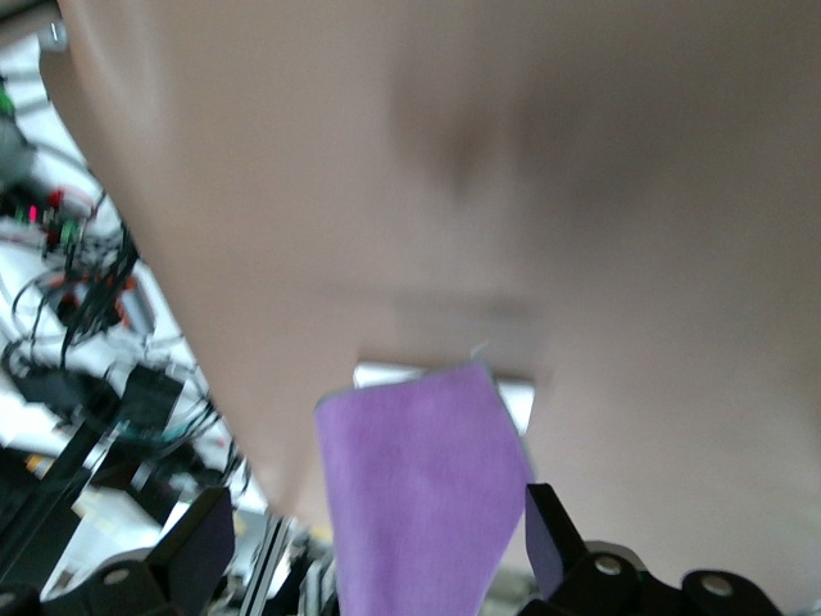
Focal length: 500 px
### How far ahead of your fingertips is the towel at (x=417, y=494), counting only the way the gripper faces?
1.4 inches

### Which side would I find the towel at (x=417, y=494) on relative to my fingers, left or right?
right

